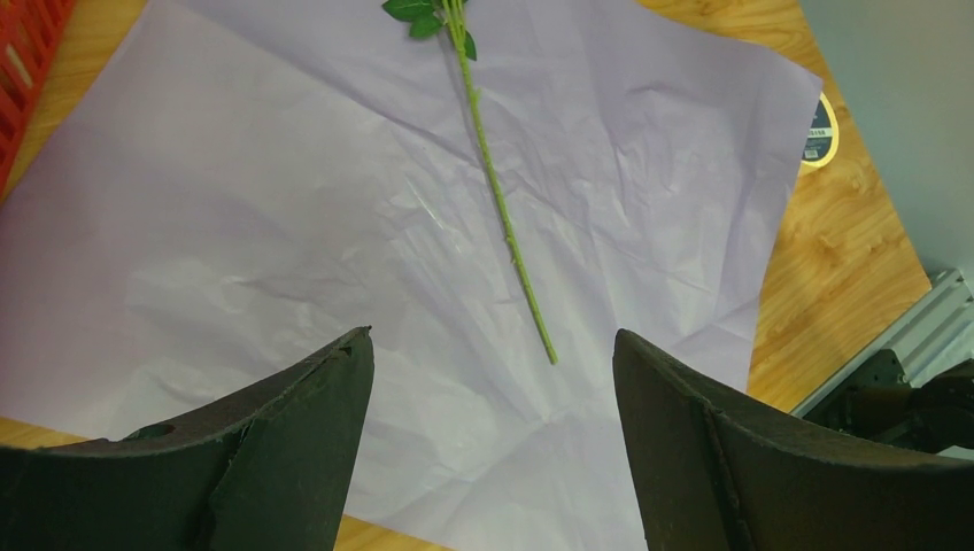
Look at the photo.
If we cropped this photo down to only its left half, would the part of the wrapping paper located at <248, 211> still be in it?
yes
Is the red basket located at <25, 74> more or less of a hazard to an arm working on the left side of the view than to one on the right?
more
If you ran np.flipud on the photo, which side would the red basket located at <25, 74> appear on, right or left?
left
